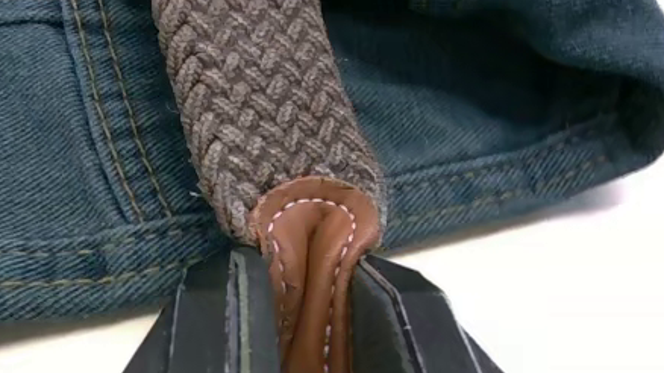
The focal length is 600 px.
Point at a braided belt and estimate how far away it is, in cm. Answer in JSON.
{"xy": [291, 179], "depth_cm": 9.6}
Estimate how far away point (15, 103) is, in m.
0.120
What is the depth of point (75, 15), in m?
0.129
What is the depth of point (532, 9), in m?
0.125
